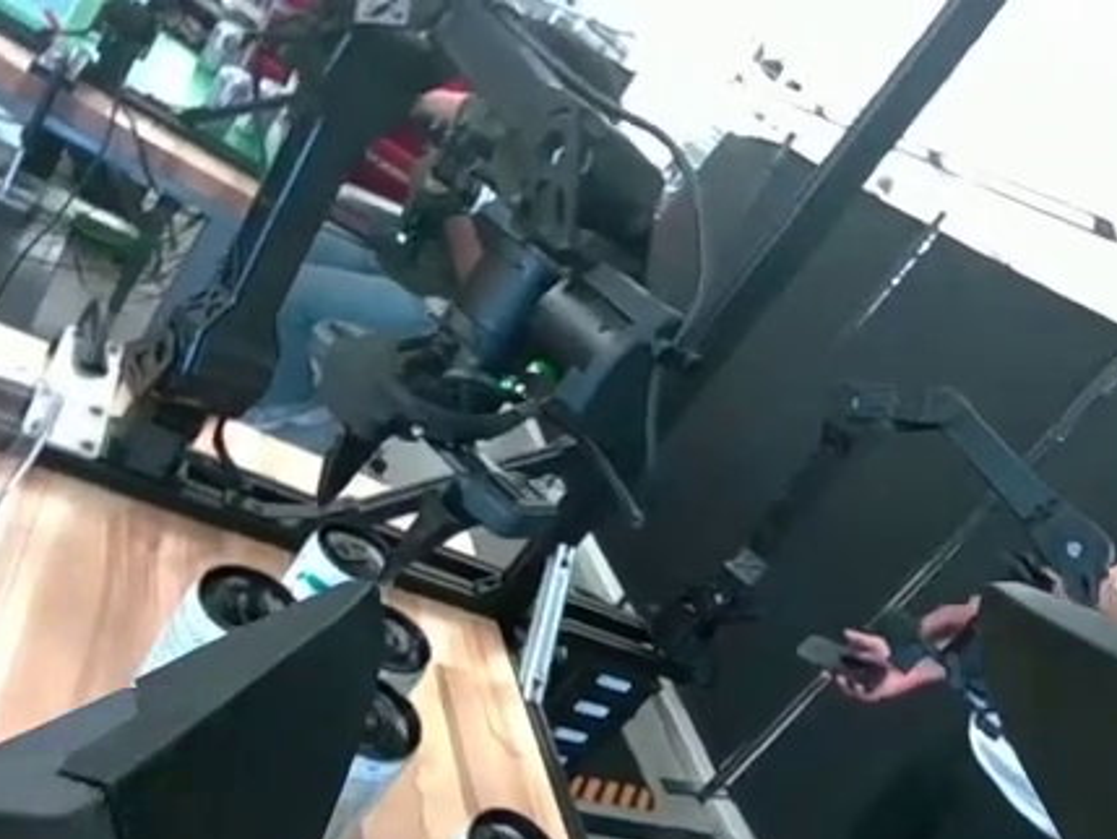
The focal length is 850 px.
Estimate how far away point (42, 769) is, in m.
0.06
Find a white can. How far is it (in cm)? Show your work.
Location: (339, 558)
Endpoints: (287, 569), (377, 545)
Span in pixels = √((377 − 287)² + (569 − 545)²) = 93 px
Real span ≈ 5.5 cm
Distance = focal length × real span ÷ span in pixels = 850 × 5.5 ÷ 93 = 50.3 cm
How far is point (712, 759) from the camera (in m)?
2.56
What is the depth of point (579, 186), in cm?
42.5
